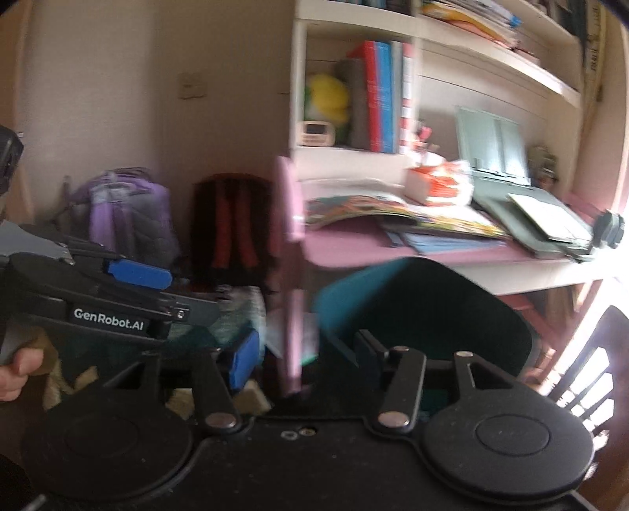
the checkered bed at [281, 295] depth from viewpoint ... not in view
books in frame ... yep
